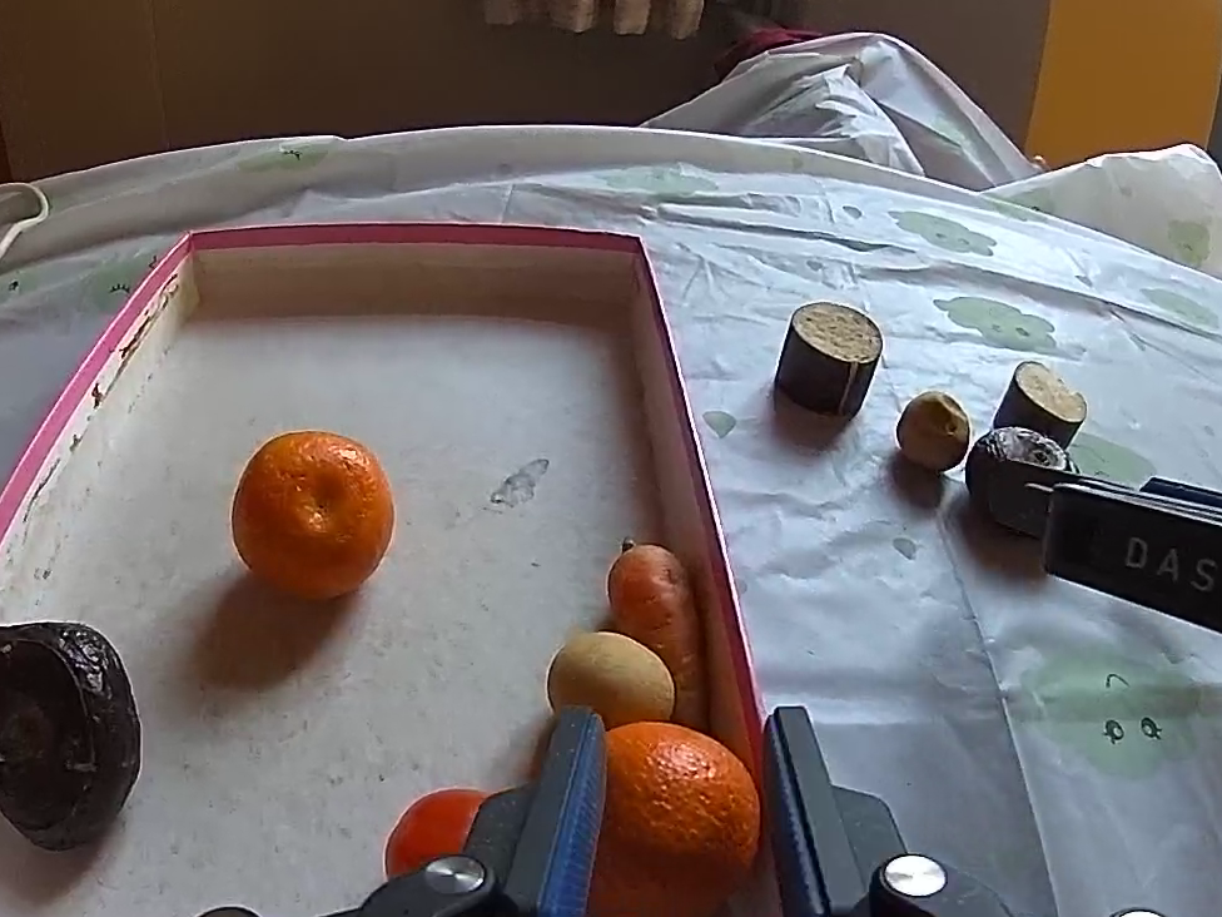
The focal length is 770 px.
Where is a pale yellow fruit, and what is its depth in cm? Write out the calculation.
Position in the image: (611, 675)
Edge pixels: (552, 660), (674, 701)
Apparent size = sqrt((674 - 552)^2 + (701 - 660)^2) = 129 px
Actual size ≈ 2.7 cm
Depth = focal length * actual size / apparent size = 770 * 2.7 / 129 = 16.1 cm
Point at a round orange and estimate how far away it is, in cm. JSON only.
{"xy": [312, 505], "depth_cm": 16.0}
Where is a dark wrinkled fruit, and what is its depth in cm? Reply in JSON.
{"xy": [48, 703], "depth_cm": 11.4}
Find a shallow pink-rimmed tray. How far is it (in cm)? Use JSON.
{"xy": [507, 365], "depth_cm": 25.8}
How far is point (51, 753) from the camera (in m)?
0.11
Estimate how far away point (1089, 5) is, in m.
0.83
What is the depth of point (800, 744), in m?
0.11
